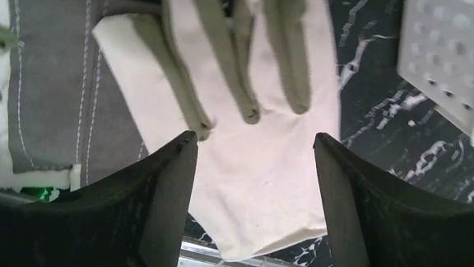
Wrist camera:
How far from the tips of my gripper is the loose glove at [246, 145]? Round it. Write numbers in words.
Seven centimetres

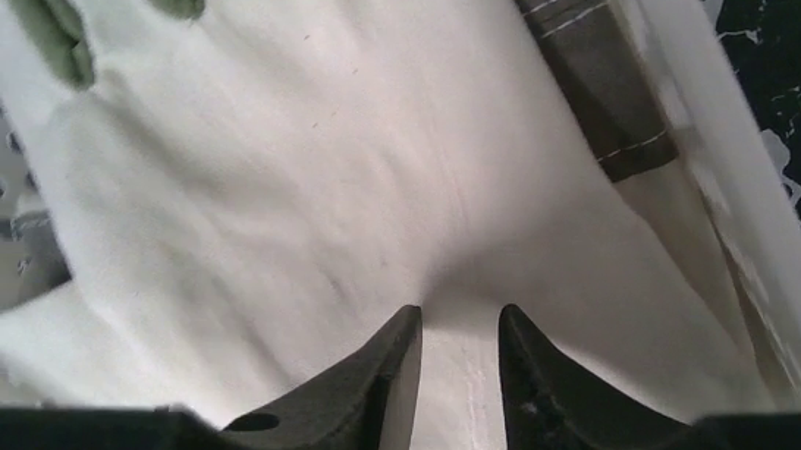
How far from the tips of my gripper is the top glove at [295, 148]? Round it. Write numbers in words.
Six centimetres

